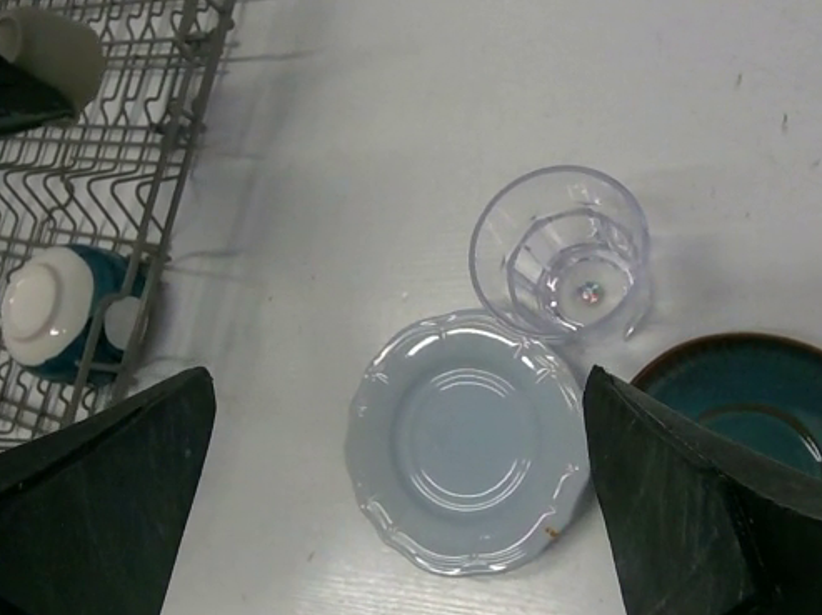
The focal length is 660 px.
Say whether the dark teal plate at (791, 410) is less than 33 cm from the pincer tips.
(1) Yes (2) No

1

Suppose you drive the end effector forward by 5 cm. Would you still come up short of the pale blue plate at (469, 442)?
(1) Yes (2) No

1

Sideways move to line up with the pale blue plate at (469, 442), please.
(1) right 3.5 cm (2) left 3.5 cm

1

